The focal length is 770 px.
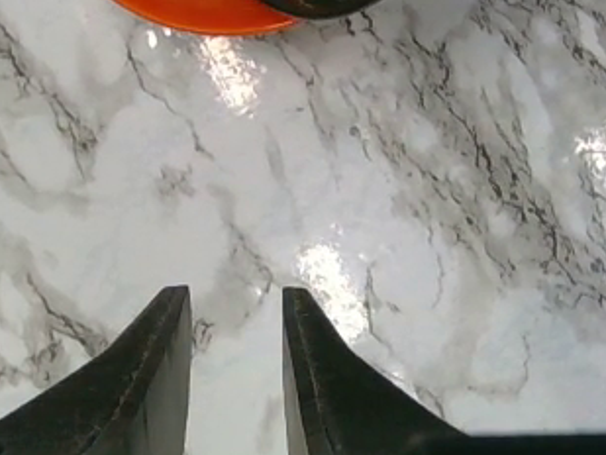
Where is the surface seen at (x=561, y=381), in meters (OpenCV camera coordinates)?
(0.092, 0.055, 0.280)

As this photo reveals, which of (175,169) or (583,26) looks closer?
(583,26)

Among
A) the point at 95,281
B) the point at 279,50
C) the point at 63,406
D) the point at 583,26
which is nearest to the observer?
the point at 63,406

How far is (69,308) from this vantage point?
0.322 m

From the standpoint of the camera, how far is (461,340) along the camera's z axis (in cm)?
28.5

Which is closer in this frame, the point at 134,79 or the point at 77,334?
the point at 134,79

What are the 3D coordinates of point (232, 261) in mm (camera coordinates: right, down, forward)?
(-28, 13, 300)

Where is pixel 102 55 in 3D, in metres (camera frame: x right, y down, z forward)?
(-0.078, -0.067, 0.296)

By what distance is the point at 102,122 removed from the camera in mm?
301

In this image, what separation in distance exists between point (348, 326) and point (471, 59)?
10.7 cm

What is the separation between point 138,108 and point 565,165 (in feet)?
0.520

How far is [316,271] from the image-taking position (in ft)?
0.962

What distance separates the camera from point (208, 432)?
31.8 cm

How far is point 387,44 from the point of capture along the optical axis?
10.64 inches

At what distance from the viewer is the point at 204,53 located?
0.938 ft

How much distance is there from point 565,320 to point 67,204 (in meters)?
0.197

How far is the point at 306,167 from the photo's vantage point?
0.938ft

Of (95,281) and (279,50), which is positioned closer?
(279,50)

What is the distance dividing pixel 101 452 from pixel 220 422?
0.809 feet

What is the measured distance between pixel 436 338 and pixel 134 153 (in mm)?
135

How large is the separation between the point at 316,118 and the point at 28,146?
12.2 centimetres

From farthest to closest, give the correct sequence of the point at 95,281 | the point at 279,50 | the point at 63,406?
the point at 95,281 → the point at 279,50 → the point at 63,406

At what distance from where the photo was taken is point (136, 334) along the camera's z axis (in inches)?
4.69
